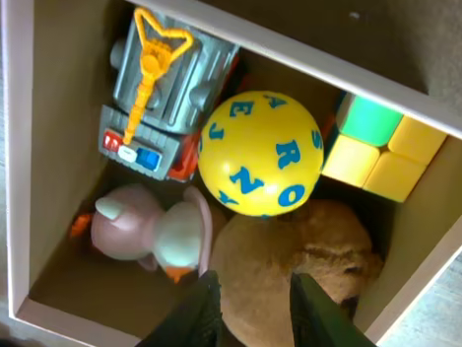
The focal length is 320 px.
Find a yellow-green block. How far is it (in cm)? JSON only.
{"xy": [397, 172], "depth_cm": 16.5}
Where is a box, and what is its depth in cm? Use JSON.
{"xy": [85, 296], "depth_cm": 19.6}
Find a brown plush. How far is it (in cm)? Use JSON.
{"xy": [314, 243], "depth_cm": 16.3}
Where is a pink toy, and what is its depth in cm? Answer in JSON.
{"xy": [141, 234], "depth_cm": 20.8}
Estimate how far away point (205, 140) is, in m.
0.153
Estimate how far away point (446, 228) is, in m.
0.132
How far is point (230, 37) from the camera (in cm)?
10.0
